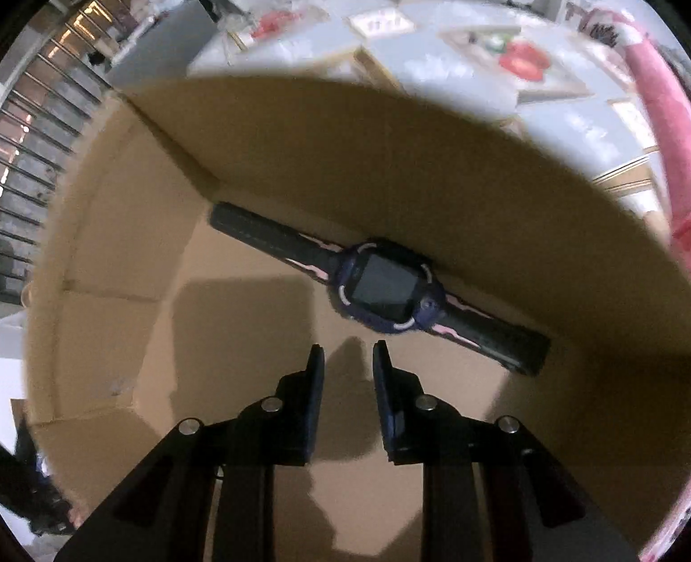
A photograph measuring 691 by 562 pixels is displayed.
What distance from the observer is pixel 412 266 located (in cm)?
14.3

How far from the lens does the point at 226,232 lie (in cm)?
18.1

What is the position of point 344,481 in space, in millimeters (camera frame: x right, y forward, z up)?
(-1, 145, -131)

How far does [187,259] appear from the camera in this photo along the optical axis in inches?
7.49

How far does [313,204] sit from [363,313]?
69 mm

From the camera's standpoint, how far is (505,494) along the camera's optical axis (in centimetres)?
4.2

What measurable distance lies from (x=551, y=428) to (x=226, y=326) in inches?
9.22

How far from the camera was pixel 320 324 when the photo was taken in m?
0.165

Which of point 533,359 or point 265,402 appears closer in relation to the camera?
point 265,402

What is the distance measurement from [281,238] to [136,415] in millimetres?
223

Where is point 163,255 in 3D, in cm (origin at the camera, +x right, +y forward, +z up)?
(-13.2, 16.8, 1.9)

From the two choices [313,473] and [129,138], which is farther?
[313,473]

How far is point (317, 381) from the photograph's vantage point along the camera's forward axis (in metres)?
0.092

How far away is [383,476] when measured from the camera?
0.140 meters

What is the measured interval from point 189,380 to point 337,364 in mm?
118

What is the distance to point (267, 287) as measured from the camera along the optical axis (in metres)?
0.176

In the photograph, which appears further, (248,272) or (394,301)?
(248,272)

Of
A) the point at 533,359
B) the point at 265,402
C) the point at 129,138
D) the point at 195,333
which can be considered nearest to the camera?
the point at 265,402

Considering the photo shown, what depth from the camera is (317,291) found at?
169 mm

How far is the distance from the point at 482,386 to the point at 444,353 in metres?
0.032

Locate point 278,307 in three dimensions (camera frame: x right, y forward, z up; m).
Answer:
(-0.043, 0.172, -0.017)

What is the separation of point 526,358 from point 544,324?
0.024 metres

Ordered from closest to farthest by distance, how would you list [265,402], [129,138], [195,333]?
[265,402] → [129,138] → [195,333]
